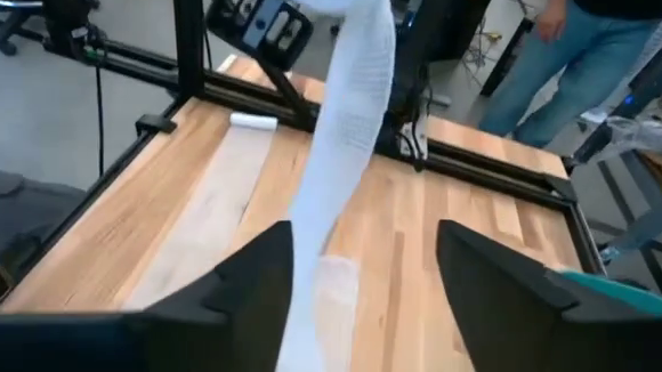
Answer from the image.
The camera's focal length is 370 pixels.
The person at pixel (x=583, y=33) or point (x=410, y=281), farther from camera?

the person at pixel (x=583, y=33)

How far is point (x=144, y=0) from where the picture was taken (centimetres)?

about 234.1 centimetres

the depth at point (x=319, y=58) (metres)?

about 2.266 metres

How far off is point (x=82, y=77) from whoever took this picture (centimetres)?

about 172.8 centimetres

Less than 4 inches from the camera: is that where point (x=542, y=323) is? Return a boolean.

true

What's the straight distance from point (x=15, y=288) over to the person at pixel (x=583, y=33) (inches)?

about 64.2 inches

